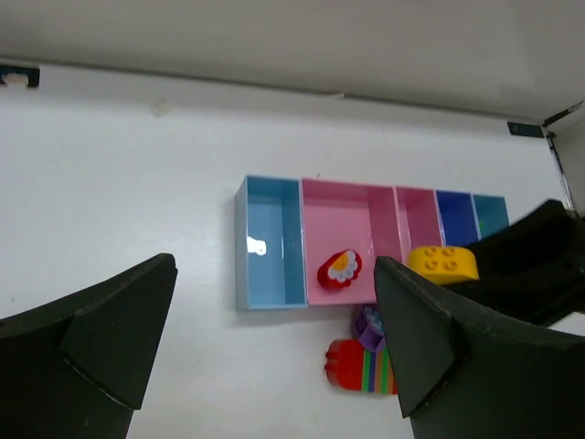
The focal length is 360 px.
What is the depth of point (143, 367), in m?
0.12
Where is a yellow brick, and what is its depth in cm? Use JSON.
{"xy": [443, 265], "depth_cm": 32.6}
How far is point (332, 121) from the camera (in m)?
0.62
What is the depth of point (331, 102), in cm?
62.8
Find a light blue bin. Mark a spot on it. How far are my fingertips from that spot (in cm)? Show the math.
Where the fingertips would meet: at (272, 263), depth: about 14.9 cm
Light blue bin: at (269, 217), depth: about 52.4 cm
Ahead = object depth - fingertip depth = 52.4 - 14.9 = 37.5 cm
Right of the fingertips: about -1.9 cm
Down from the fingertips: about -2.5 cm
Total distance = sqrt(ahead^2 + right^2 + down^2) = sqrt(37.5^2 + (-1.9)^2 + (-2.5)^2) = 37.6 cm
